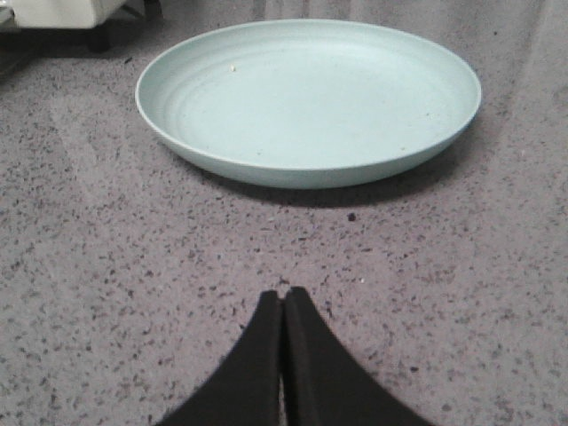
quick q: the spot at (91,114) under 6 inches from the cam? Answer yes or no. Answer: No
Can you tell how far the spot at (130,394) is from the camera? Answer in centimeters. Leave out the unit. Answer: 14.0
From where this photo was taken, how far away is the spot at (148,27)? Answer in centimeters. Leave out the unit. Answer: 41.0
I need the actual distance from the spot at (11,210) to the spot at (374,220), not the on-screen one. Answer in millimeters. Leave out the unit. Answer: 173
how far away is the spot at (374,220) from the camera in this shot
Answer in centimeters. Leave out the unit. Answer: 20.2
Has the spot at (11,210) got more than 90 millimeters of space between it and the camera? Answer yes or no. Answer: Yes
